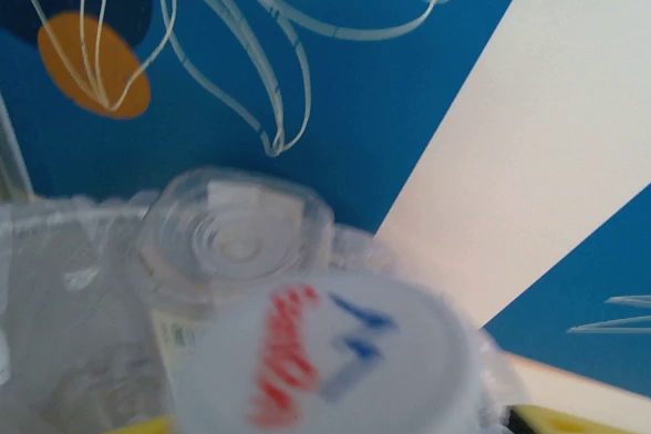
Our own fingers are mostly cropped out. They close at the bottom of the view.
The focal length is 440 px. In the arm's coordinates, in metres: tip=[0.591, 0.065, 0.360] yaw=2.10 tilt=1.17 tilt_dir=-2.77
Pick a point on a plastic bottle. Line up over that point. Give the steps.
Plastic bottle: at (333, 411)
Spot straight below the gripper: (362, 427)
Offset right in the image ≈ -0.012 m
Offset up in the image ≈ -0.005 m, after correcting for the viewing angle (in raw pixels, the point is above the landing spot)
Image right, in the arm's axes = (cos(yaw), sin(yaw)) = (cos(2.10), sin(2.10)) = (-0.505, 0.863)
Image up, in the arm's axes = (-sin(yaw), cos(yaw)) = (-0.863, -0.505)
Move = offset right * image right + offset up * image up = -0.012 * (-0.505, 0.863) + (-0.005) * (-0.863, -0.505) = (0.010, -0.008) m
Goal = tip + move = (0.591, 0.065) + (0.010, -0.008) = (0.601, 0.057) m
Length of the move = sqrt(0.010^2 + (-0.008)^2) = 0.013 m
Lined up before moving (within 0.02 m)? 0.013 < 0.02, so yes
